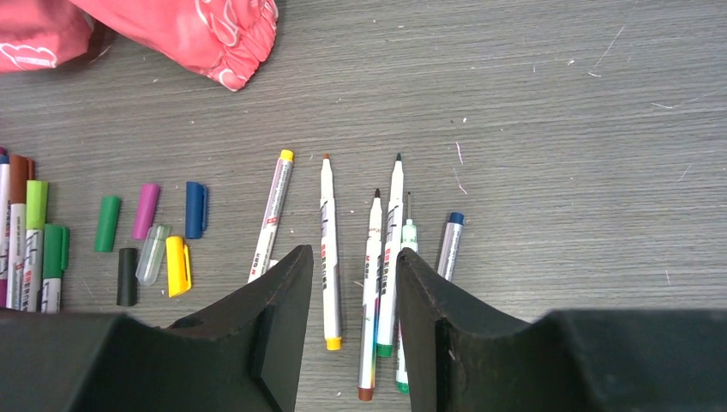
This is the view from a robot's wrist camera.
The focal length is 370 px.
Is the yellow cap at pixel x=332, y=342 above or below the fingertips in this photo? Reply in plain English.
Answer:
In the photo, the yellow cap at pixel x=332, y=342 is below the fingertips.
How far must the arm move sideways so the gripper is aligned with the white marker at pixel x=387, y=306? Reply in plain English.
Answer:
From here, 2.1 cm to the right.
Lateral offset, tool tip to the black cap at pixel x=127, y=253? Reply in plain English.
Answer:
For the black cap at pixel x=127, y=253: 16.3 cm to the left.
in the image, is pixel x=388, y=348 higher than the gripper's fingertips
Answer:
No.
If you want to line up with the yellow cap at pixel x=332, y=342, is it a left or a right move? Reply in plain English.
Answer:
The answer is left.
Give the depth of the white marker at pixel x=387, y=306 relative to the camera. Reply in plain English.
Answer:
About 23.4 cm from the camera.
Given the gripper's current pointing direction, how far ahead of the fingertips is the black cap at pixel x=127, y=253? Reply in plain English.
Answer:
The black cap at pixel x=127, y=253 is 6.5 cm ahead.
